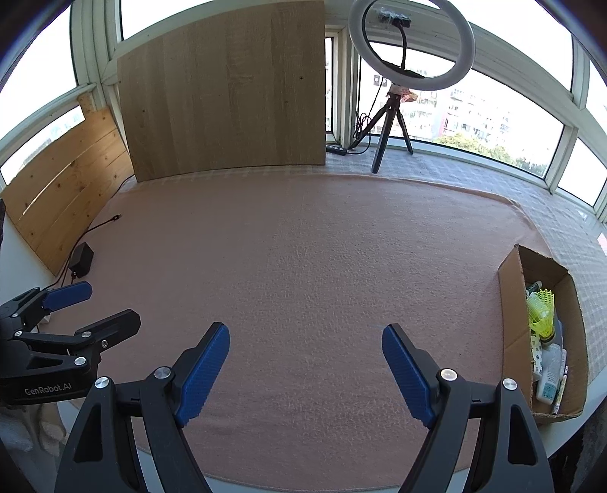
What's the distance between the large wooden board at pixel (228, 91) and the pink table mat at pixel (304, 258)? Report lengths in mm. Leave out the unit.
414

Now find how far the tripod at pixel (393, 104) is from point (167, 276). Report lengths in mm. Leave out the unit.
572

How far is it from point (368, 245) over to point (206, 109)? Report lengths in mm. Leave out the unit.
468

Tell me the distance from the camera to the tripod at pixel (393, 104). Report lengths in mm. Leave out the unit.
413

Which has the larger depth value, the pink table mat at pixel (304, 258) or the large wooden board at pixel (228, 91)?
large wooden board

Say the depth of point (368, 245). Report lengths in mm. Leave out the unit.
345

